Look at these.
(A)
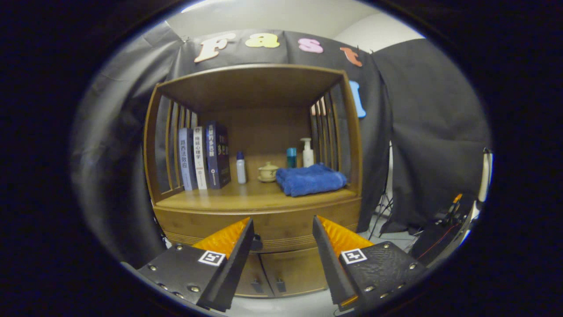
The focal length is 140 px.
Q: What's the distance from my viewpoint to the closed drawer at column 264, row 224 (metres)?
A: The distance between the lens and the closed drawer at column 264, row 224 is 0.277 m.
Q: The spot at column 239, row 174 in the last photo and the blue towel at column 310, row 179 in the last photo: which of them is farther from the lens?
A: Checking the spot at column 239, row 174 in the last photo against the blue towel at column 310, row 179 in the last photo, the farther from the camera turns out to be the spot at column 239, row 174 in the last photo.
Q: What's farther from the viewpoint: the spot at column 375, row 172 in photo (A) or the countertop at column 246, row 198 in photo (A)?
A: Depth comparison of the spot at column 375, row 172 in photo (A) and the countertop at column 246, row 198 in photo (A): the farther is the spot at column 375, row 172 in photo (A).
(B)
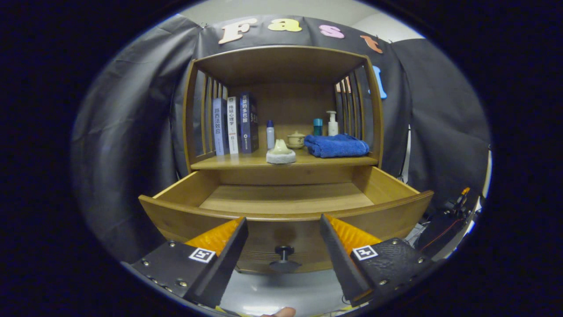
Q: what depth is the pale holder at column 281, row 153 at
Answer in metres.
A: The range from the camera to the pale holder at column 281, row 153 is 0.337 m.
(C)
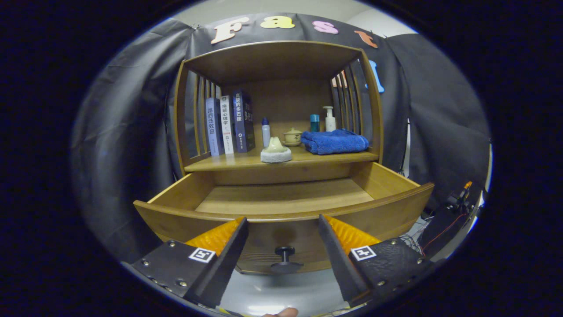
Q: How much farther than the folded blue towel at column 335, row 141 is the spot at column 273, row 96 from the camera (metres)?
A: How much farther the spot at column 273, row 96 is than the folded blue towel at column 335, row 141 from the camera: 0.236 m.
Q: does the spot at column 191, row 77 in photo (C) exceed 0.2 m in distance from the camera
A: Yes
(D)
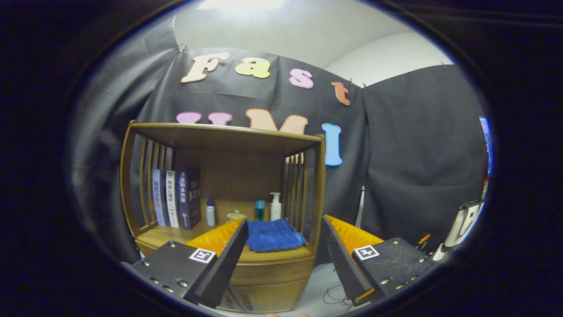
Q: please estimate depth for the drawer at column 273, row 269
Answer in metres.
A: The camera's distance to the drawer at column 273, row 269 comes out to 0.272 m.
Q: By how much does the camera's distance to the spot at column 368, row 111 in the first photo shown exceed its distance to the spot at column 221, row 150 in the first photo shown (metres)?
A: The camera's distance to the spot at column 368, row 111 in the first photo shown is greater than its distance to the spot at column 221, row 150 in the first photo shown by 0.234 m.
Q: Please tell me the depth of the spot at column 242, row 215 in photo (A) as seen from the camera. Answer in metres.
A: Along the camera's viewing axis, the spot at column 242, row 215 in photo (A) is 0.271 m out.
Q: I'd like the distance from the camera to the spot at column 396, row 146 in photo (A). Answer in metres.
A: The spot at column 396, row 146 in photo (A) sits 0.776 m from the camera.
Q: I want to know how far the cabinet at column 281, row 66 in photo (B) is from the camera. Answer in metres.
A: Relative to the camera, the cabinet at column 281, row 66 in photo (B) sits at a depth of 0.395 m.
